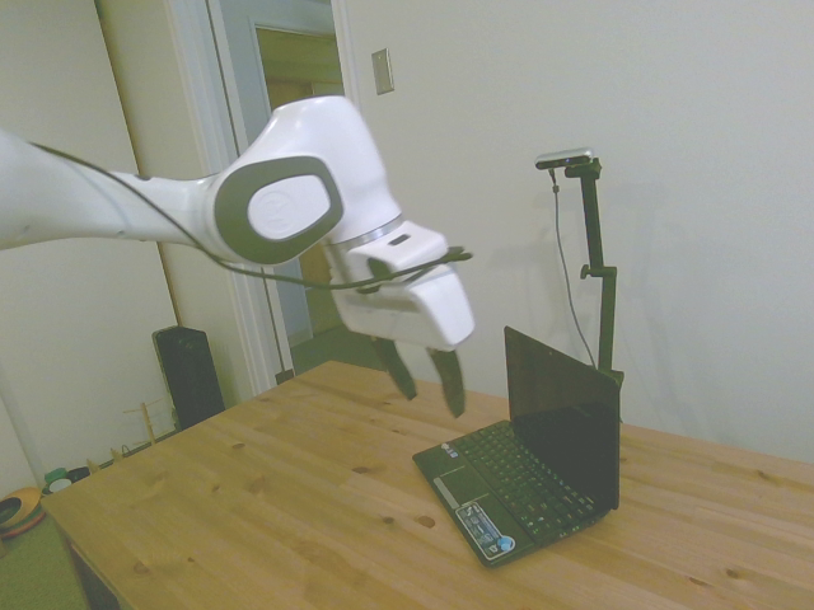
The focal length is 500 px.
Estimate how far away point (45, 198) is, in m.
0.383
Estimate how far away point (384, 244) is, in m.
0.466
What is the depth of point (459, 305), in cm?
46.1
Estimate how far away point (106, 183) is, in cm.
44.5
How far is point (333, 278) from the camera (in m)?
0.577
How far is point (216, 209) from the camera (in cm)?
40.5
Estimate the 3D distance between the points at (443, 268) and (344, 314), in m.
0.186
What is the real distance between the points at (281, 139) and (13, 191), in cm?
19.6
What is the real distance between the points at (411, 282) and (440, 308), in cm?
3.5
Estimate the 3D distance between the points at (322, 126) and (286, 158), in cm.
4.7
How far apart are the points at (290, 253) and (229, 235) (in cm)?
5.2
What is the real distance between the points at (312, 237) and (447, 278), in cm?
12.7
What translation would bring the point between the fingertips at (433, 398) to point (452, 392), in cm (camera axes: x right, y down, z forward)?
1.7, -1.7, -5.3
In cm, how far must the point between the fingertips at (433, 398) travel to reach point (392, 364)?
6.2
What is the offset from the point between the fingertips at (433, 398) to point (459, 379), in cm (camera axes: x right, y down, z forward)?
2.6, -3.0, -4.9
